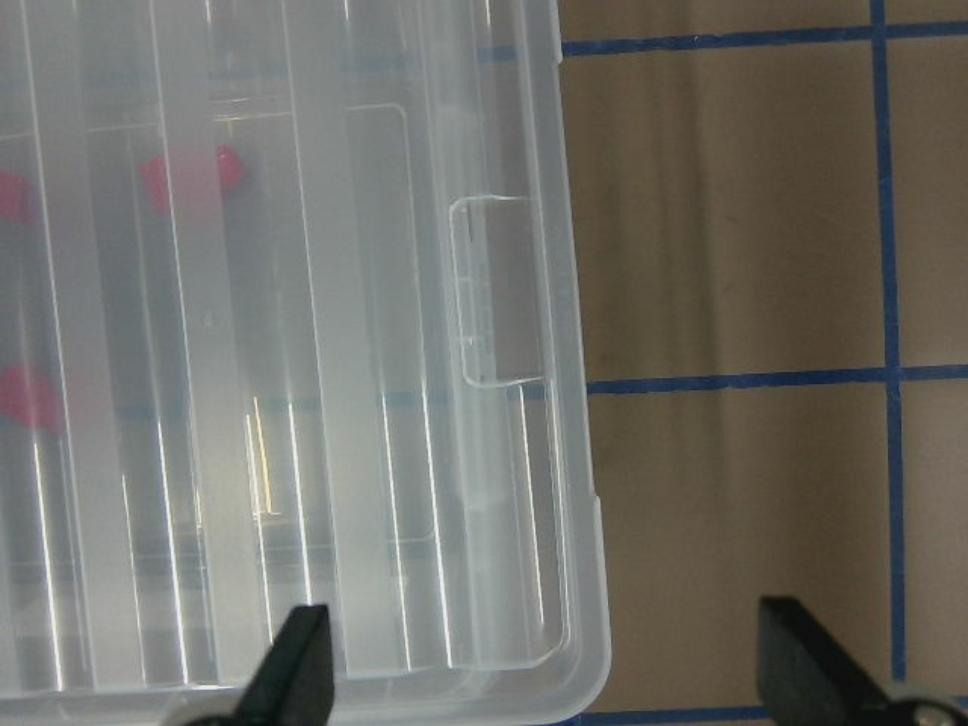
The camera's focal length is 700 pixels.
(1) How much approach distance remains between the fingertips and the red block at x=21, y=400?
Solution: 21.4cm
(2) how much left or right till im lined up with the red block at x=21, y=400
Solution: left 25.9cm
